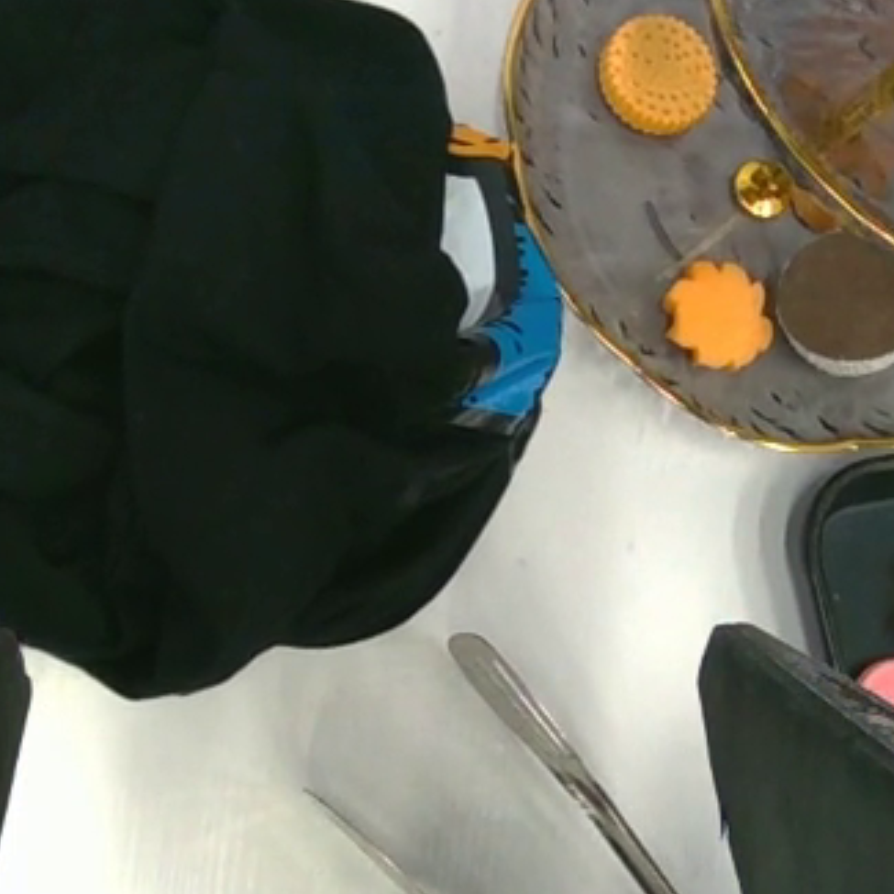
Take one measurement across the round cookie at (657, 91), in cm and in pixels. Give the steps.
Physical size ≈ 4.8 cm
Edges: (657, 15), (657, 133)
Size in the image = 133 − 15 = 118 px
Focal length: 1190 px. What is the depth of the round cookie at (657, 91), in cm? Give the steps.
Depth = focal length × physical size ÷ size in the image = 1190 × 4.8 ÷ 118 = 48.4 cm
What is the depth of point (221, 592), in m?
0.345
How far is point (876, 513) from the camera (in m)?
0.465
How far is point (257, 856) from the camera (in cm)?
39.3
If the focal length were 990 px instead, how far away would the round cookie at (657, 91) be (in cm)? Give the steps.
Depth = focal length × physical size ÷ size in the image = 990 × 4.8 ÷ 118 = 40.3 cm
